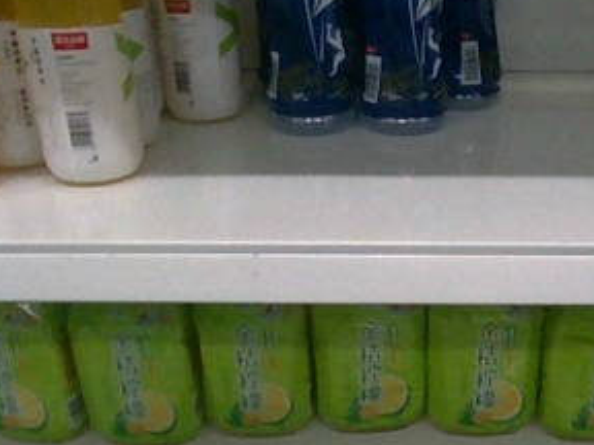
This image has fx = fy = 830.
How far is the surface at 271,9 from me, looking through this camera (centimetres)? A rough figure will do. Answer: 65 centimetres
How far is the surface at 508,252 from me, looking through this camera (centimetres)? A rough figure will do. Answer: 47 centimetres
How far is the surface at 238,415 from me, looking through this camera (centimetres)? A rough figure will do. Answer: 71 centimetres
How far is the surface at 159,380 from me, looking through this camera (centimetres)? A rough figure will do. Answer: 69 centimetres
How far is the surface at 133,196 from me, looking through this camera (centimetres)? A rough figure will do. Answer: 57 centimetres
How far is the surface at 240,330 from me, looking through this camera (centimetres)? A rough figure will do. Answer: 68 centimetres
